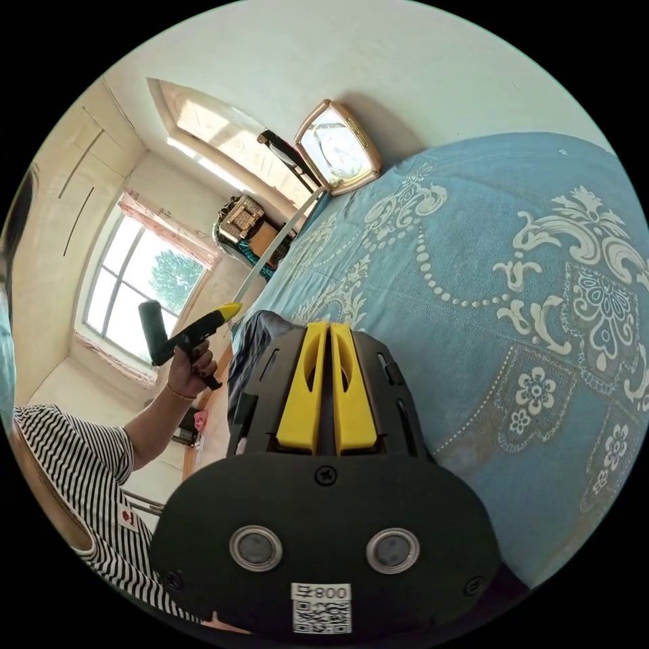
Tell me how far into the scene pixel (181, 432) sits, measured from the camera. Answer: 10.1ft.
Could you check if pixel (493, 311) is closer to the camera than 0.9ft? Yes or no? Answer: Yes.
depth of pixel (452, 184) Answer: 1.0ft.
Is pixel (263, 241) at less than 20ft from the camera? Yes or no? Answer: Yes.
